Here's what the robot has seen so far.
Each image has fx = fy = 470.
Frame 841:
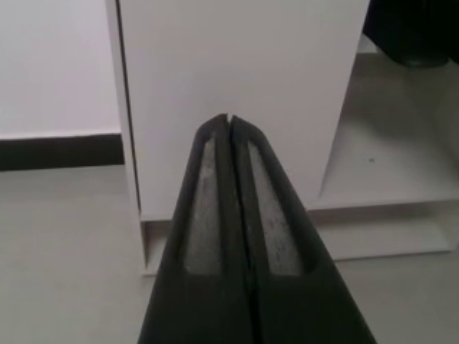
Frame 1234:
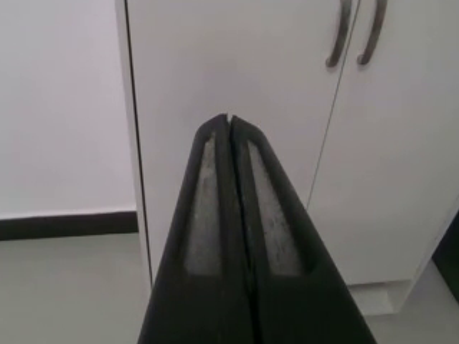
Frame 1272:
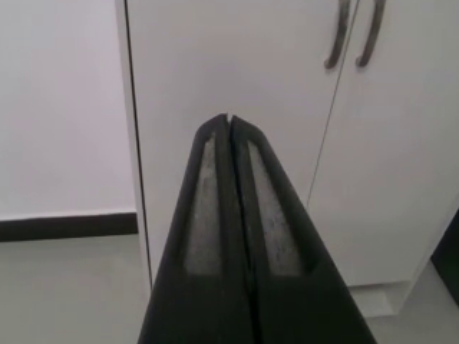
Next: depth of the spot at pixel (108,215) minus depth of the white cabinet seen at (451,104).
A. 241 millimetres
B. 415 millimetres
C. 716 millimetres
B
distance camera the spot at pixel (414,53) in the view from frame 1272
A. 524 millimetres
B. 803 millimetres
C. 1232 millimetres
A
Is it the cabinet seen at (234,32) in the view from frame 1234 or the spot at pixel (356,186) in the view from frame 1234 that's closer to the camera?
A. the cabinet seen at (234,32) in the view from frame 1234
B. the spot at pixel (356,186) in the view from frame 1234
A
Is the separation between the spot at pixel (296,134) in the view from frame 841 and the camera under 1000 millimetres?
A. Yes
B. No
A
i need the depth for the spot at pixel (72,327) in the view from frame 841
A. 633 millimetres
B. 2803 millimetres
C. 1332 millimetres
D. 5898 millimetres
A
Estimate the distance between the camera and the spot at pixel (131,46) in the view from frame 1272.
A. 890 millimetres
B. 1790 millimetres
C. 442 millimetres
C
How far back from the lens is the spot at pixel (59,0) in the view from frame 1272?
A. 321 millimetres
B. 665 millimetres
B
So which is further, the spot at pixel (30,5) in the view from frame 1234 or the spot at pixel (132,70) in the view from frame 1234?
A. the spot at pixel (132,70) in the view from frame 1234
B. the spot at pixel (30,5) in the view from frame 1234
B
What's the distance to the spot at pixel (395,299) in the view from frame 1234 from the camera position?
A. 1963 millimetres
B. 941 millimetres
B
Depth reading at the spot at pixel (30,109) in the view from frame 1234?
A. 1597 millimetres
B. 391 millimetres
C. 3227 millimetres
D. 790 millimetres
D
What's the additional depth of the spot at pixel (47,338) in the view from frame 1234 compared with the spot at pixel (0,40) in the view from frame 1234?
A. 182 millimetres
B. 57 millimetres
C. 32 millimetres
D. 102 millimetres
A
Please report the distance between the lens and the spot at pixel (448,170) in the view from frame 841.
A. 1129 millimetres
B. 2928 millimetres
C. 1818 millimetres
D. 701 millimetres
D
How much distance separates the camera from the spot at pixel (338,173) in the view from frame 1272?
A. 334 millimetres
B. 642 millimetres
B
